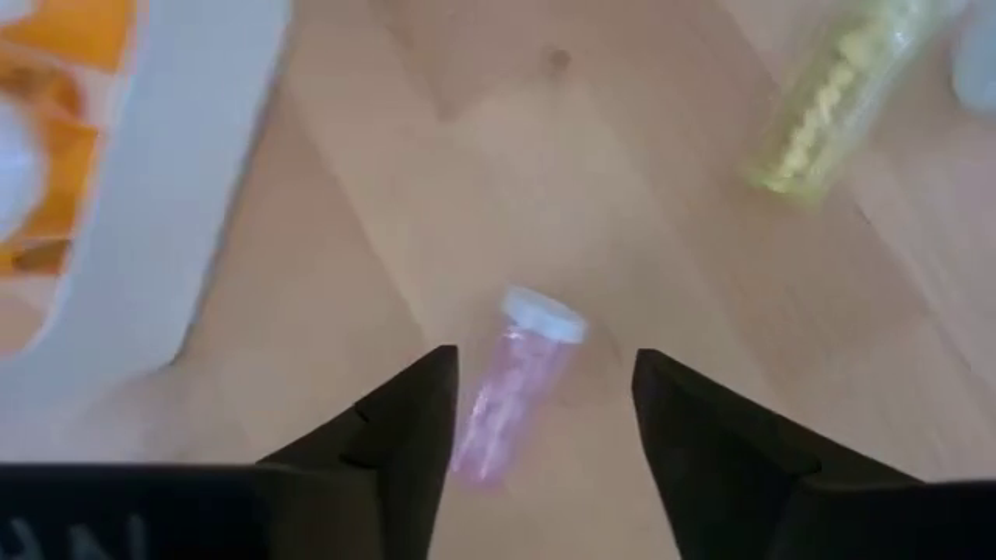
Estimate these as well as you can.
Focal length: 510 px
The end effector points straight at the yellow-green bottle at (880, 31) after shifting 8.8 centimetres right and 7.3 centimetres up.
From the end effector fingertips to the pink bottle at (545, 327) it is 6.2 centimetres.
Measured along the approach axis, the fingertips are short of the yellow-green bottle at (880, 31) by 4.8 centimetres.
